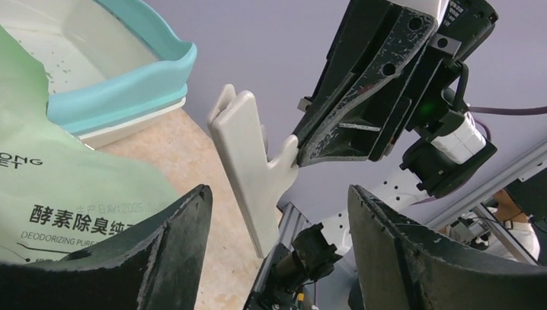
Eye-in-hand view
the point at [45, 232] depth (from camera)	21 cm.
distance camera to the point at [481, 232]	104 cm.
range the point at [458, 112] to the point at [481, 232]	91 cm.
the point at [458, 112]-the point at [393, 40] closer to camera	The point at [393, 40].
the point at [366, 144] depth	23 cm.
